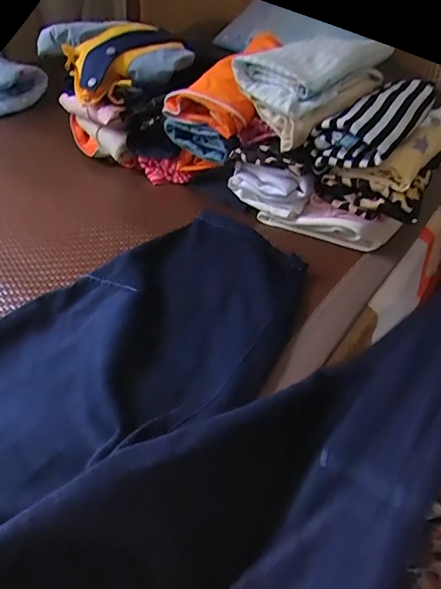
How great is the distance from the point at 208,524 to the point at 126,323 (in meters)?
0.220

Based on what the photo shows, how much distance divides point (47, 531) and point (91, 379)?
14.8cm

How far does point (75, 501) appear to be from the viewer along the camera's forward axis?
0.313m

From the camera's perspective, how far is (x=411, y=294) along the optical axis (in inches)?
23.71

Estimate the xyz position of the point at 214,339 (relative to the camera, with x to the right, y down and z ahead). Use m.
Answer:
(-0.006, 0.047, 0.487)

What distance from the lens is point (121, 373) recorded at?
0.431 meters

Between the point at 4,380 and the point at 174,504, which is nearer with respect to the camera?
the point at 174,504

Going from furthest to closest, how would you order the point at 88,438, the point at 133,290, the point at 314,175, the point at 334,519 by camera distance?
the point at 314,175, the point at 133,290, the point at 88,438, the point at 334,519

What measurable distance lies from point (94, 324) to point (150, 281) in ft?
0.279

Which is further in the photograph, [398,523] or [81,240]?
[81,240]

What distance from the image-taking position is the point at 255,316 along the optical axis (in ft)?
1.656

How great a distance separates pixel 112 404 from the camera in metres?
0.400

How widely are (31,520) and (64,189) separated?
0.567 metres

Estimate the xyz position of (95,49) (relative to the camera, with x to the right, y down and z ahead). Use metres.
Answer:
(-0.206, -0.406, 0.767)

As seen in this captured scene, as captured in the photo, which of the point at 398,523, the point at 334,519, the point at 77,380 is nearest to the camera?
the point at 398,523

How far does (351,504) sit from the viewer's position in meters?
0.291

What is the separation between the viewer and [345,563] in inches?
10.39

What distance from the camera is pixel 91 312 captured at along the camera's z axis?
50.3 centimetres

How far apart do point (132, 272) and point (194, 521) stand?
11.58 inches

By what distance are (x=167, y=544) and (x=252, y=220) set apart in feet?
1.648

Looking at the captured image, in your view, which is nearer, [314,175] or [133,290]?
[133,290]

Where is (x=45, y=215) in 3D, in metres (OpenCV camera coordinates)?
(-0.262, -0.118, 0.693)

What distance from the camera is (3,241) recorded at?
2.138ft
